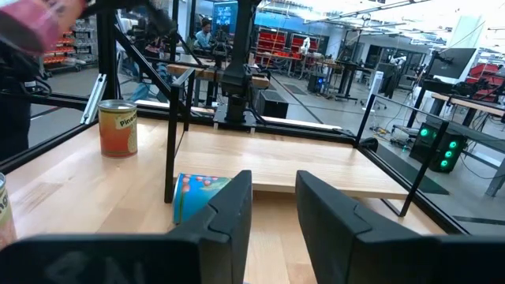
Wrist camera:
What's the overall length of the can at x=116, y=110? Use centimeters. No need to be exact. ~11 centimetres
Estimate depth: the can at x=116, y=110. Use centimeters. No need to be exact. ~46 centimetres
